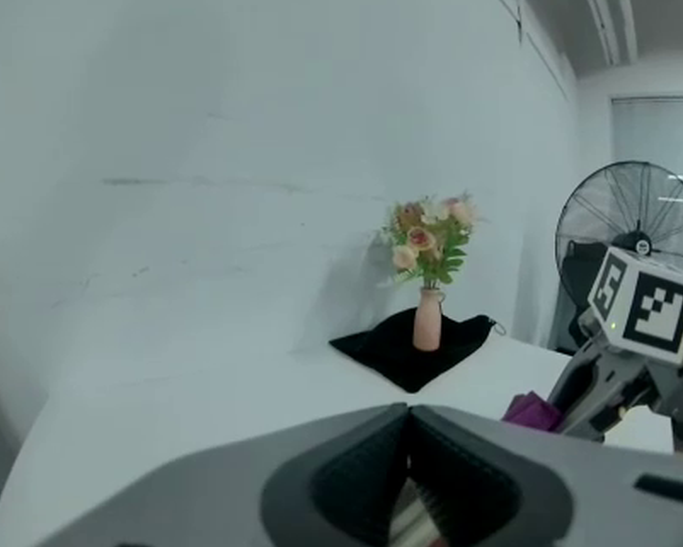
### Depth reading at the white wall at (208, 97)? Measure in meters. Leave out the unit.
0.365

### Depth reading at the spot at (547, 218)? Measure in meters. Leave out the unit.
1.134

### Depth reading at the spot at (263, 104)? Measure in meters. Leave out the unit.
0.408

### Depth reading at the spot at (181, 220)? Measure in meters. Leave out the unit.
0.386

### Depth reading at the spot at (275, 391)? Measure in meters. Leave out the unit.
0.382

